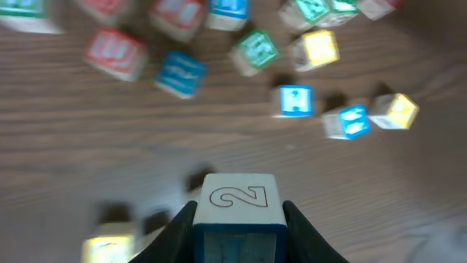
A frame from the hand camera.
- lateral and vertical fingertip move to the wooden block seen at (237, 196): Right: 0.2 centimetres and up: 1.3 centimetres
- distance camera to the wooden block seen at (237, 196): 8.7 centimetres
